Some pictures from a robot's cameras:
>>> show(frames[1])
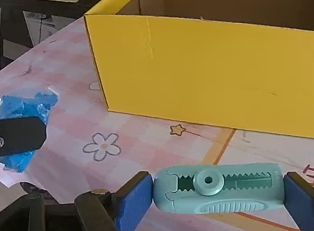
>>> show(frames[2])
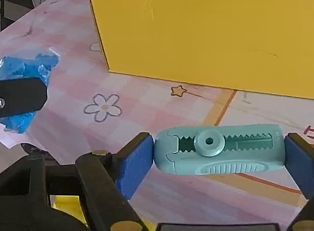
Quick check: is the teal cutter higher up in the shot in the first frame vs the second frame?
no
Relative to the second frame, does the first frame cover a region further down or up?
up
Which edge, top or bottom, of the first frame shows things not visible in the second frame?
top
